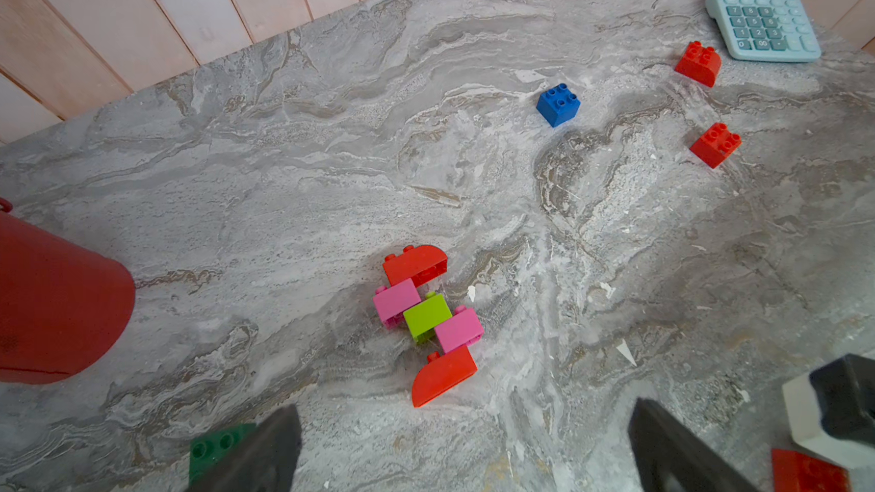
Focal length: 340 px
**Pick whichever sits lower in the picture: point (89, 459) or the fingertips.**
Point (89, 459)

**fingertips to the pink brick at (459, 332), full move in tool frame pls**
0.4 cm to the left, 8.7 cm down and 12.4 cm forward

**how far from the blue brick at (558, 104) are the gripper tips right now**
32.2 cm

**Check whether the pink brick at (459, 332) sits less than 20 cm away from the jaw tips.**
Yes

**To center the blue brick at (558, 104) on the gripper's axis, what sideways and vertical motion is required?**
9.6 cm to the right and 3.1 cm up

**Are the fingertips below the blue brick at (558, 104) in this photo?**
Yes

